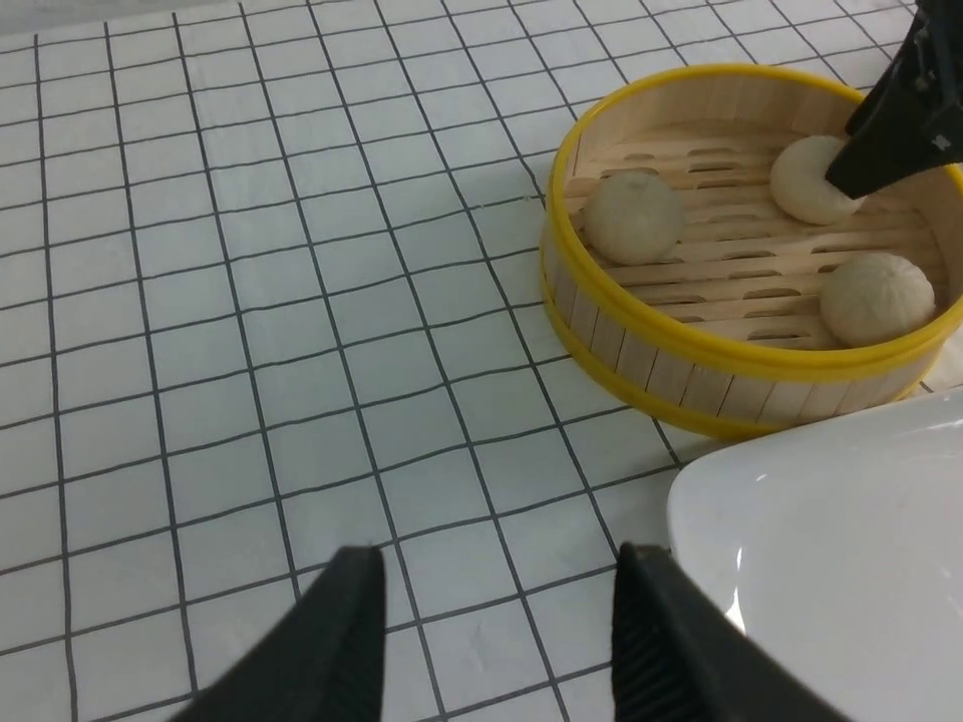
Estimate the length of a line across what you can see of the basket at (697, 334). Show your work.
True size ≈ 22.0 cm
Edge pixels: (573, 127), (921, 376)
Apparent size = √((921 − 573)² + (376 − 127)²) = 428 px
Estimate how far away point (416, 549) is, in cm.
41.7
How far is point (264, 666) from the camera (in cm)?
8.4
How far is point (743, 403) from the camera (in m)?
0.438
